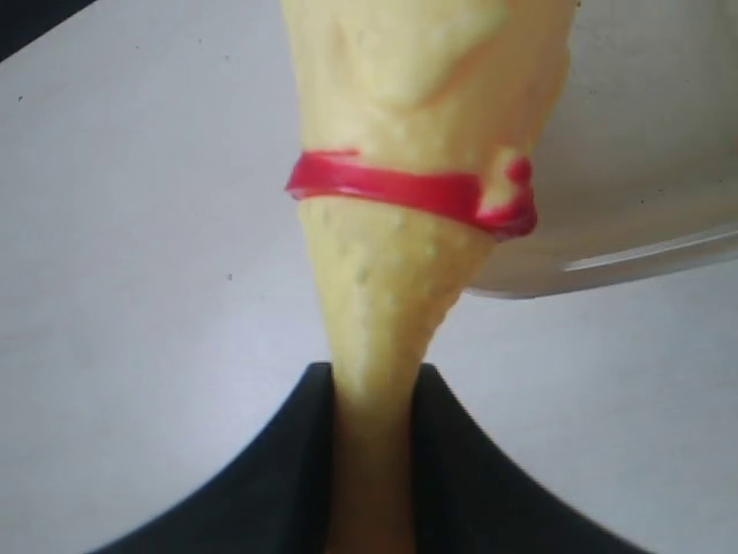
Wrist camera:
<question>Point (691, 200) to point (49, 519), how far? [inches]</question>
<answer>17.9 in</answer>
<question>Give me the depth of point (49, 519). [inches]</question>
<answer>16.1 in</answer>
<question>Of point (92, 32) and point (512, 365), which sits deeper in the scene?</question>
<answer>point (92, 32)</answer>
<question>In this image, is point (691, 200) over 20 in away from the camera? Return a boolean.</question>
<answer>false</answer>
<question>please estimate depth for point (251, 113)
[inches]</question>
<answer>13.7 in</answer>
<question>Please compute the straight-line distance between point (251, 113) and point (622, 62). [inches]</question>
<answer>8.1 in</answer>
